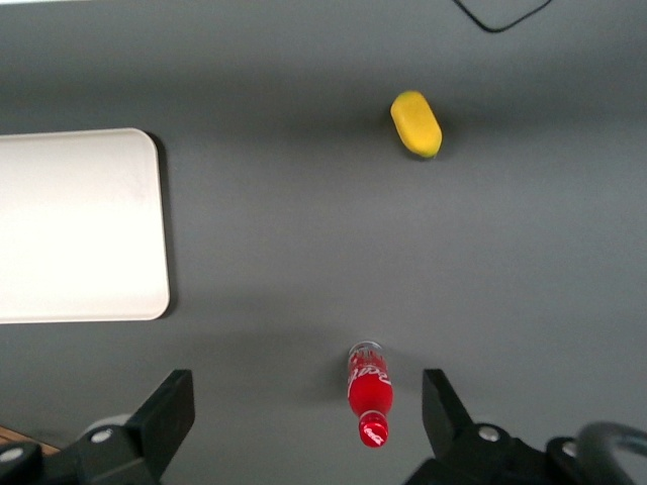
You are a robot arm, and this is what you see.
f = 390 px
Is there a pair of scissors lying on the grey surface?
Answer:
No, there isn't.
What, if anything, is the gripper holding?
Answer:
Nothing.
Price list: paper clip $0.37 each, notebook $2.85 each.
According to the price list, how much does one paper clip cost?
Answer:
One paper clip costs $0.37.
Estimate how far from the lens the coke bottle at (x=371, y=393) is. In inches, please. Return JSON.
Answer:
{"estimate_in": 16.4}
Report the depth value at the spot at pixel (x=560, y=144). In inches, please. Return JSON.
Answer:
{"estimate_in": 20.0}
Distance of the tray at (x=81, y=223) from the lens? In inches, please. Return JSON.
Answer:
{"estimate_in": 21.7}
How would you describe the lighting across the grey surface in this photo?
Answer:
The lighting is soft and fairly dim, with gentle shadows around the objects.
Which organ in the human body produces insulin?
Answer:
The pancreas.
